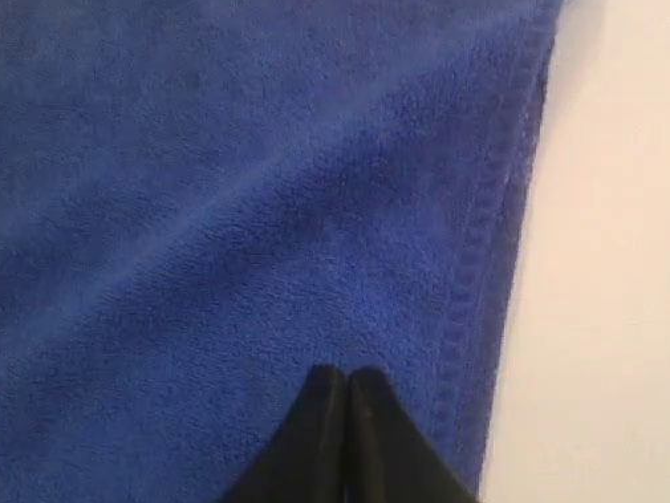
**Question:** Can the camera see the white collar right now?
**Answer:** No

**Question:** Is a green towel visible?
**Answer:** No

